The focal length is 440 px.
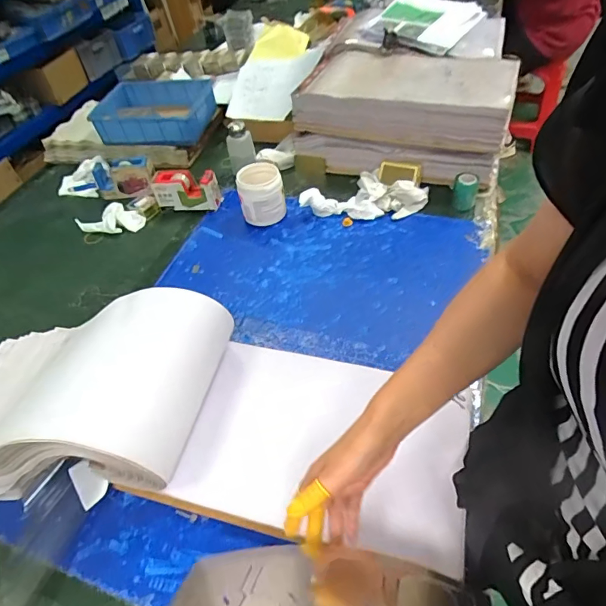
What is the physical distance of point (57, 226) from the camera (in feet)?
3.347

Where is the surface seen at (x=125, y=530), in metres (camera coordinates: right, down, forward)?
(-0.232, 0.299, 0.576)

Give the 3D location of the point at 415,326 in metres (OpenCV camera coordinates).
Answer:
(0.192, 0.040, 0.749)

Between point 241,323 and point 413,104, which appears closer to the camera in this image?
point 241,323

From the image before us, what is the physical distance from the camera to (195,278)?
87.7cm

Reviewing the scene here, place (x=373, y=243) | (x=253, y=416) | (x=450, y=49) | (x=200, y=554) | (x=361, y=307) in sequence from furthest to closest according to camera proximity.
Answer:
(x=450, y=49) → (x=373, y=243) → (x=361, y=307) → (x=253, y=416) → (x=200, y=554)

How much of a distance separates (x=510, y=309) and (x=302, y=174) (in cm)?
79.8

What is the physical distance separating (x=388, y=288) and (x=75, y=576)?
633 mm

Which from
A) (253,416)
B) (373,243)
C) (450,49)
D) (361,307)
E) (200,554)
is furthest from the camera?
(450,49)

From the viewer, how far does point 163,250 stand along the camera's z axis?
3.111 feet

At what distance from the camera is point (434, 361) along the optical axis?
437 millimetres

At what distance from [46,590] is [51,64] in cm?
222.6

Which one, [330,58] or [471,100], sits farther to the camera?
[330,58]

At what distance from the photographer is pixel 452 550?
0.509 metres

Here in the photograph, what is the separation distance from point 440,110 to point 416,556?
2.725ft

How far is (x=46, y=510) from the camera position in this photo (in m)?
0.592

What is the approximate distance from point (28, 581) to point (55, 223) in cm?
75.6

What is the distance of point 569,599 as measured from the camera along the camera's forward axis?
0.265 m

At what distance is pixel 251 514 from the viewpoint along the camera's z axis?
0.554 metres

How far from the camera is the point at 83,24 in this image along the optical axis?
202.0 centimetres

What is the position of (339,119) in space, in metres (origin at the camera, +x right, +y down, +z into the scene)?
(0.083, -0.417, 0.996)

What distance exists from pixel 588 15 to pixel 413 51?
1.532m

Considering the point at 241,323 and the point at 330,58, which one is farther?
the point at 330,58
